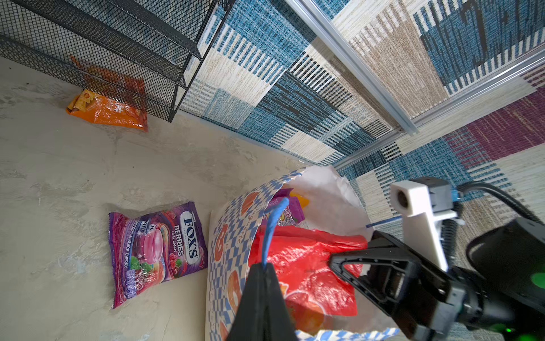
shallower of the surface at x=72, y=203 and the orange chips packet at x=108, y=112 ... The surface at x=72, y=203.
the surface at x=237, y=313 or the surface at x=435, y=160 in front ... The surface at x=237, y=313.
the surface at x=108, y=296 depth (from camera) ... 0.298 meters.
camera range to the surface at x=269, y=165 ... 0.689 meters.
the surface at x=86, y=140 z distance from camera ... 0.371 meters.
